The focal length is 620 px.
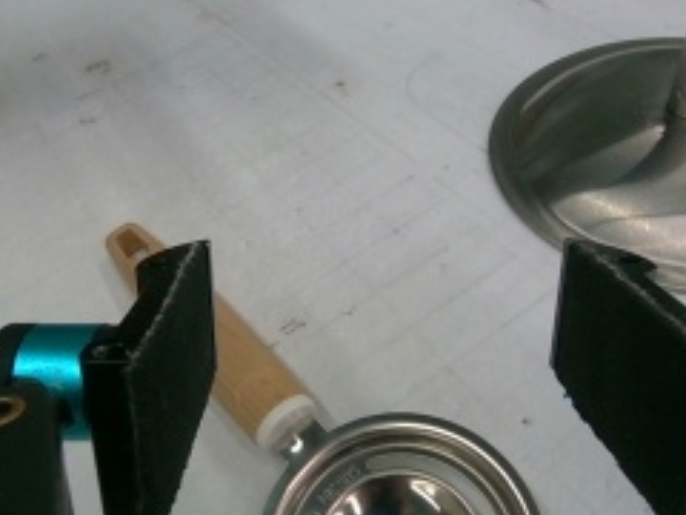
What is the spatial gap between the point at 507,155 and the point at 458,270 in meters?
0.061

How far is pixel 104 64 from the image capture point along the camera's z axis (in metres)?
0.369

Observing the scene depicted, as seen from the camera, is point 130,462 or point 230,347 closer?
point 130,462

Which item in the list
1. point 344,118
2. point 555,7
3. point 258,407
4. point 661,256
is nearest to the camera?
point 258,407

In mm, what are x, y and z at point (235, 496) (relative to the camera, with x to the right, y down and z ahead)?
(-32, 70, 180)

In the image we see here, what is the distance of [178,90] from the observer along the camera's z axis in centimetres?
33.6

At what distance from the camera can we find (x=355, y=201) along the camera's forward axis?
25.6 centimetres

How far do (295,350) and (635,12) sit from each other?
24.7cm

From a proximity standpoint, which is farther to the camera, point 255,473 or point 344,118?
point 344,118

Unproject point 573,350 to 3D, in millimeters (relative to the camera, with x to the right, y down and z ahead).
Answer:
(36, 15, 99)

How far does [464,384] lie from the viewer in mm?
193

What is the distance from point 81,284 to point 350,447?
140 mm

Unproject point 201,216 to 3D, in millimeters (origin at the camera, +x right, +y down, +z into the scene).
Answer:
(-61, -18, 265)

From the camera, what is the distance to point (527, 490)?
0.533 feet

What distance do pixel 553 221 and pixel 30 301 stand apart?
0.679ft

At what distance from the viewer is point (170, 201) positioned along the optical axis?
27.5 cm

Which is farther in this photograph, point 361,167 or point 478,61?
point 478,61

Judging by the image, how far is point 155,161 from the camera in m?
0.296

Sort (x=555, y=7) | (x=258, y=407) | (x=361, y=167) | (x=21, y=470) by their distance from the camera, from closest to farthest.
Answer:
1. (x=21, y=470)
2. (x=258, y=407)
3. (x=361, y=167)
4. (x=555, y=7)

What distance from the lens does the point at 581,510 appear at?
0.163 metres

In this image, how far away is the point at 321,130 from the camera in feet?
0.959

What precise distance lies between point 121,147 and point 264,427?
7.56 inches

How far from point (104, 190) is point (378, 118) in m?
0.133
